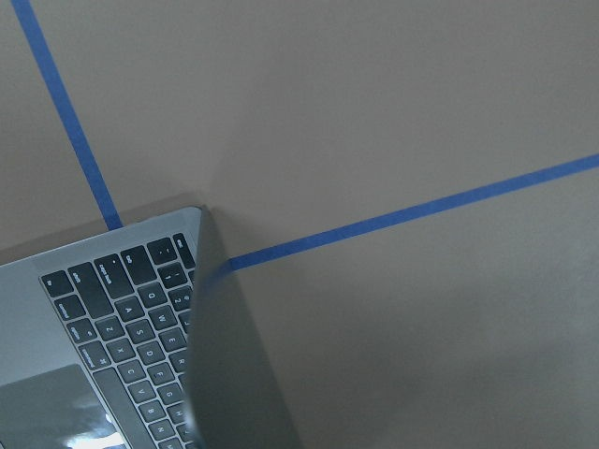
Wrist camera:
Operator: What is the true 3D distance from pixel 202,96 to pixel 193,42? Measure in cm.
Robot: About 3.3 cm
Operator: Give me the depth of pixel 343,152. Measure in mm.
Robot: About 298 mm
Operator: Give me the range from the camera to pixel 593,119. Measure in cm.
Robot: About 30.7 cm
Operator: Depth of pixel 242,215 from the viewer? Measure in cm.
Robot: About 30.5 cm
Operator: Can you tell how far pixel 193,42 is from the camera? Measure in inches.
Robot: About 10.6 in
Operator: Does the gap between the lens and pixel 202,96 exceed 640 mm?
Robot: No
